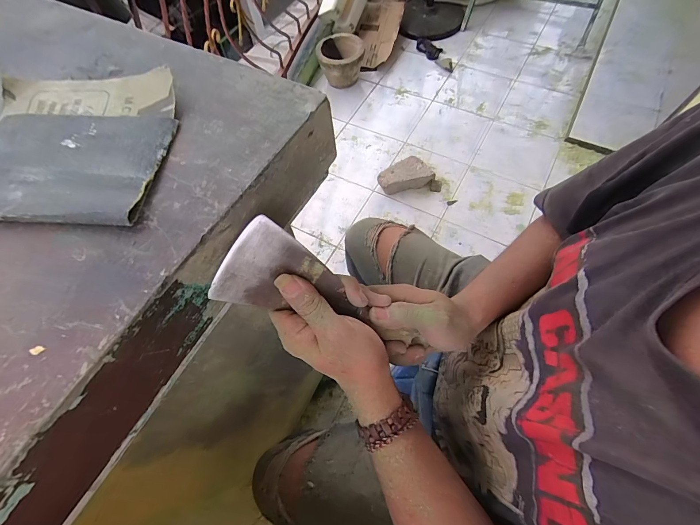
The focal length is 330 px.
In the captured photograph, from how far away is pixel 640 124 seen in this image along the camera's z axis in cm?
151.4

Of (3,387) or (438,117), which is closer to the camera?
(3,387)

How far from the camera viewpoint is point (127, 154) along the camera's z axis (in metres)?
0.22

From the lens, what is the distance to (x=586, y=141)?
1.46 metres

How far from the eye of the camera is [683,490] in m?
0.14

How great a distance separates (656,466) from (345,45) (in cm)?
174.7

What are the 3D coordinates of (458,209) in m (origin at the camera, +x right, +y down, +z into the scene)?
(0.430, -0.211, 1.286)

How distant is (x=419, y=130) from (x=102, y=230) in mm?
1452

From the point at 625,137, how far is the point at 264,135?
1872 mm

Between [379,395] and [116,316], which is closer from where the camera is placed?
[116,316]

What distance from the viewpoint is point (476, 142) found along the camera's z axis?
143.0cm

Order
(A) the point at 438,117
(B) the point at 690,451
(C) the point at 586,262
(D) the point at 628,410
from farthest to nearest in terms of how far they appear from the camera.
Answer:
1. (A) the point at 438,117
2. (C) the point at 586,262
3. (D) the point at 628,410
4. (B) the point at 690,451

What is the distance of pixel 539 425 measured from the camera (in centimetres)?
21.6

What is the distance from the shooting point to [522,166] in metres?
1.41

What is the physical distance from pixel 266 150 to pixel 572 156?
5.270 ft

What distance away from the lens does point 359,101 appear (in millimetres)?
1625

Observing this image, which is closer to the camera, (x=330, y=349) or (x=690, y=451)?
(x=690, y=451)

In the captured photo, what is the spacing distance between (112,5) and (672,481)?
952 millimetres

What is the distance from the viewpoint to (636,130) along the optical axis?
149.4cm

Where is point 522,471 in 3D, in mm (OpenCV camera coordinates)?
(126, 153, 238)

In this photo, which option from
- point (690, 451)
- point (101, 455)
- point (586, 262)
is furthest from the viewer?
point (586, 262)

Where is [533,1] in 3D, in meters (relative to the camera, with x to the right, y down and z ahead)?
(1.058, -1.507, 1.875)

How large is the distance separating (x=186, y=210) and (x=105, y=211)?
4.7 cm
